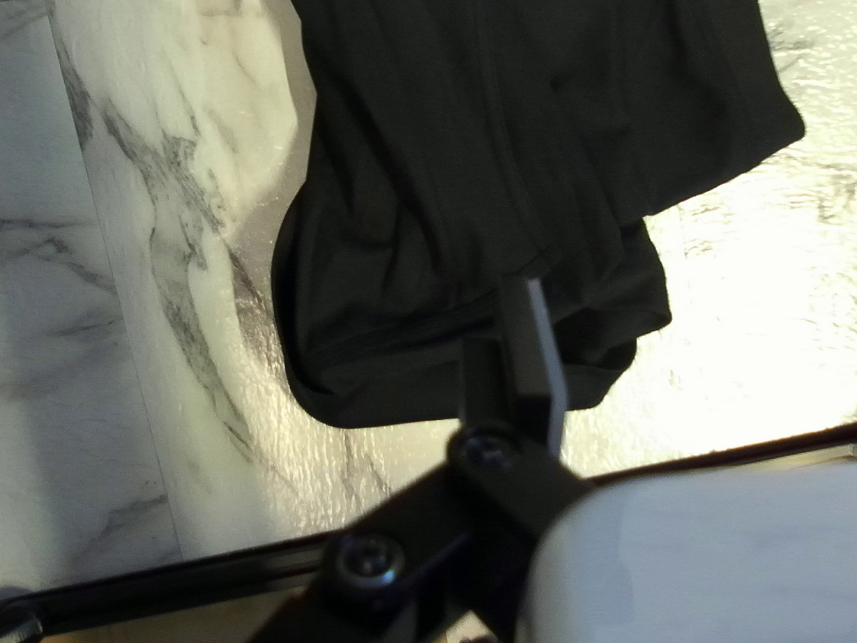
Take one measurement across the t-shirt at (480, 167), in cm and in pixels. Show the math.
Physical span ≈ 23.9 cm
Endpoints: (307, 171), (760, 161)
Apparent span = √((760 − 307)² + (171 − 161)²) = 453 px
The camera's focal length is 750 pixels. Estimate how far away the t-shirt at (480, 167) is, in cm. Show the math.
Distance from the camera = focal length × physical span ÷ apparent span = 750 × 23.9 ÷ 453 = 39.6 cm
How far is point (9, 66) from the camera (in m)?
0.382
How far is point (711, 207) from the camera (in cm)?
41.6
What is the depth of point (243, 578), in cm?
41.4
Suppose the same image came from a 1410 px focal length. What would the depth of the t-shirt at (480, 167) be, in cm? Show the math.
Distance from the camera = focal length × physical span ÷ apparent span = 1410 × 23.9 ÷ 453 = 74.4 cm
